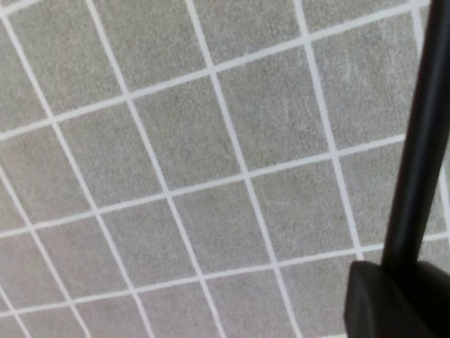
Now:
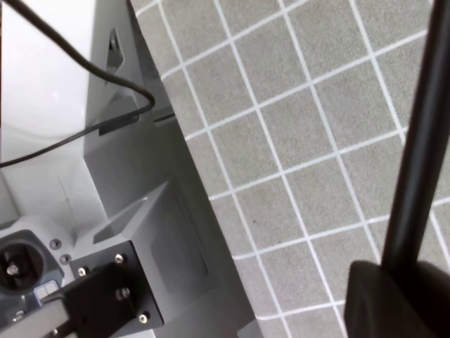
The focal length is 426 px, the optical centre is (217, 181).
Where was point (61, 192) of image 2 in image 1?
out of view
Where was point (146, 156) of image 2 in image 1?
out of view
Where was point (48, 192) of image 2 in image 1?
out of view
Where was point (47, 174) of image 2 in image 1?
out of view
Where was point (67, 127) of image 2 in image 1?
out of view
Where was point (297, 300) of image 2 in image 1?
out of view
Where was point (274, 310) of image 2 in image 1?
out of view
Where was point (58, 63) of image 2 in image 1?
out of view
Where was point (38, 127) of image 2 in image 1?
out of view
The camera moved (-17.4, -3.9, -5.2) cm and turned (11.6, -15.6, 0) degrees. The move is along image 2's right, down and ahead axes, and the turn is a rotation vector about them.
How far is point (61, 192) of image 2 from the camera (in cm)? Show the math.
Same point in image 1: out of view, so can't triangulate
Estimated depth ≈ 38.6 cm
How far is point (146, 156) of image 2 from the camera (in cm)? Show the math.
Same point in image 1: out of view, so can't triangulate
Estimated depth ≈ 38.9 cm
